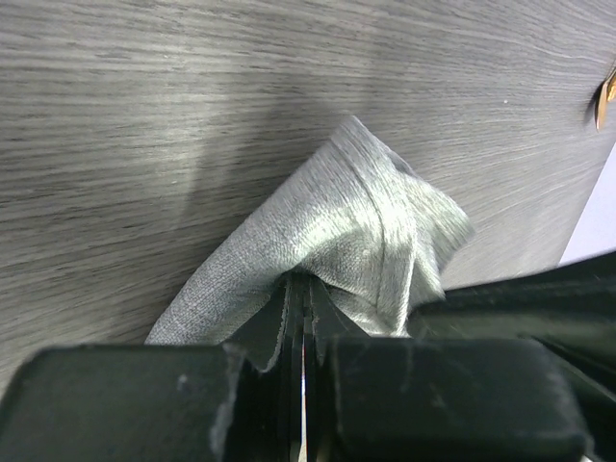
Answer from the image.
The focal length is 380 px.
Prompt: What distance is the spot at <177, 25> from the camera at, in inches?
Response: 3.6 in.

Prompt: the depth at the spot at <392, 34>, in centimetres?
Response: 14.4 cm.

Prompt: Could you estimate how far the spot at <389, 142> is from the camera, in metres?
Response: 0.171 m.

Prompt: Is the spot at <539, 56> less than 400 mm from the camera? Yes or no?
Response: Yes.

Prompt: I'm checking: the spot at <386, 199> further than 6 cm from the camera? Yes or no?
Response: Yes.

